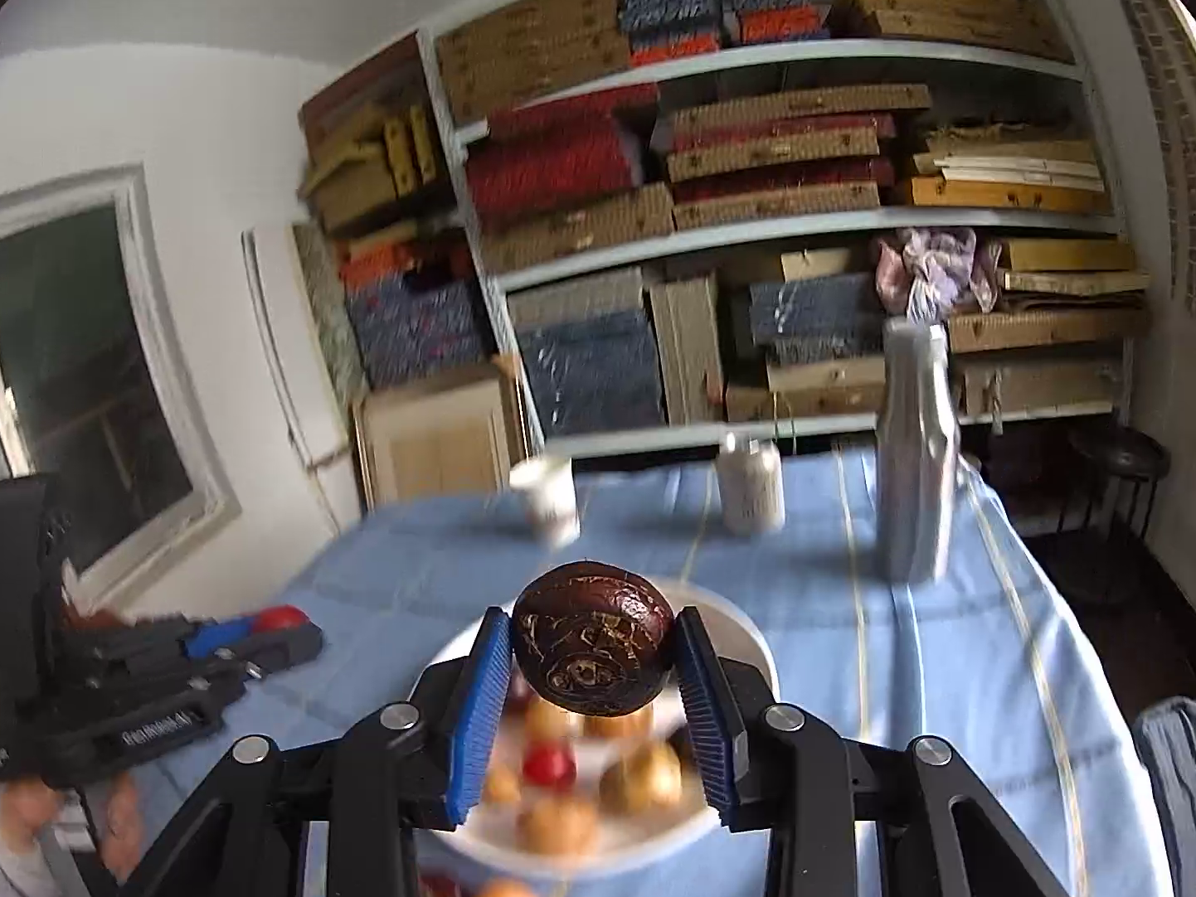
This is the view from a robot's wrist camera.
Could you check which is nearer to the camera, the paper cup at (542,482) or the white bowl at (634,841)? The white bowl is nearer.
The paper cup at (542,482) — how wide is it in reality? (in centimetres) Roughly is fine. Looks like 6 centimetres.
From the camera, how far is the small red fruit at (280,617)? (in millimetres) The small red fruit at (280,617) sits about 188 millimetres away.
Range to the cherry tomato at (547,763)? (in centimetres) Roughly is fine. Depth: 27 centimetres.
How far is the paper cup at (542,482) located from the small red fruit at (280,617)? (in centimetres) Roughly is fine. Best guess: 37 centimetres.
